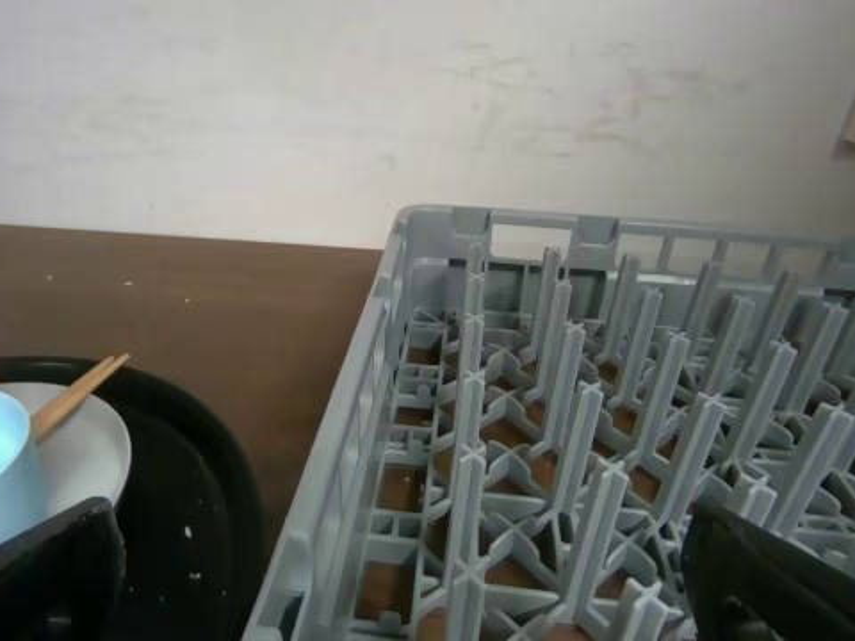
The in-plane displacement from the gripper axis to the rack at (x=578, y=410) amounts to 3.3 inches to the right and 3.0 inches down.
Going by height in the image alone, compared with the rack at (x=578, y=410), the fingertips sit lower.
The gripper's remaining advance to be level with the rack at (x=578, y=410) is 6.0 inches.
